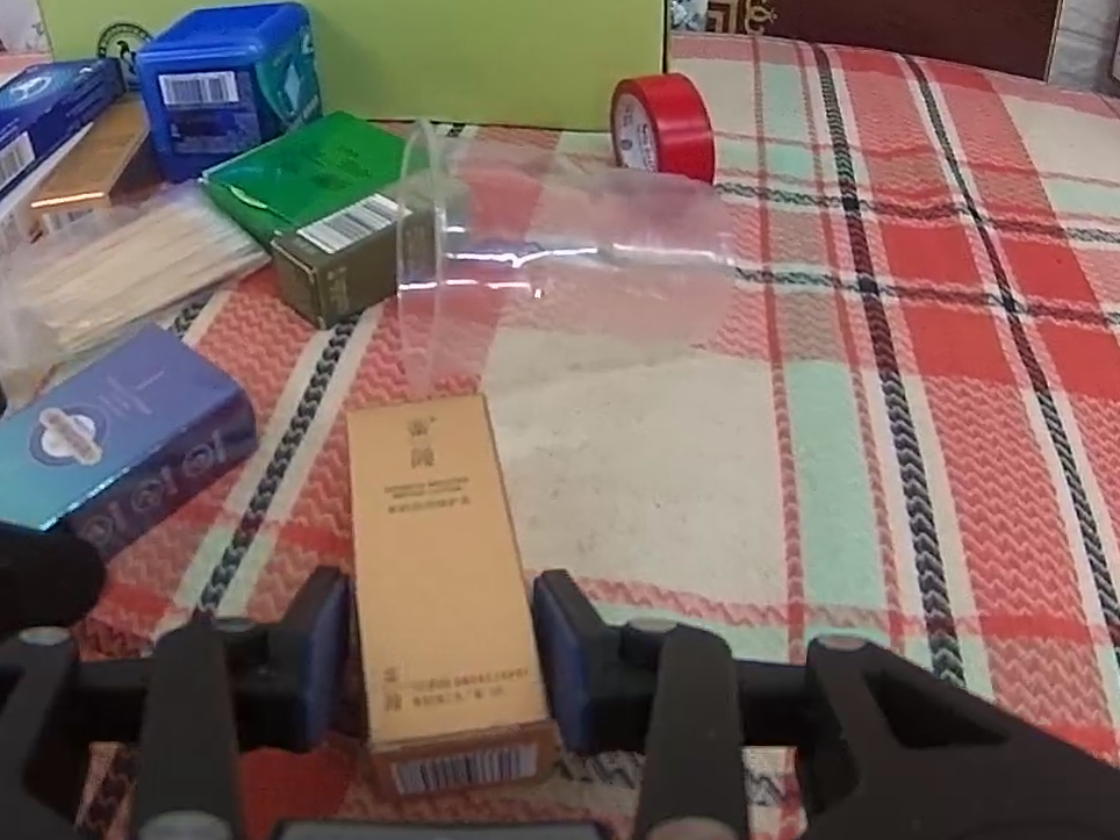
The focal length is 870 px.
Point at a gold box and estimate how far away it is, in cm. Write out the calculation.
Position in the image: (442, 544)
Edges: (357, 607), (525, 582)
Size in the image = sqrt((525 - 357)**2 + (607 - 582)**2) = 170 px
Real size ~ 2.7 cm
Depth = focal length * real size / size in the image = 870 * 2.7 / 170 = 13.8 cm
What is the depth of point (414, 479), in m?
0.152
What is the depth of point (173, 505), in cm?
19.6
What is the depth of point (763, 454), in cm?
20.0
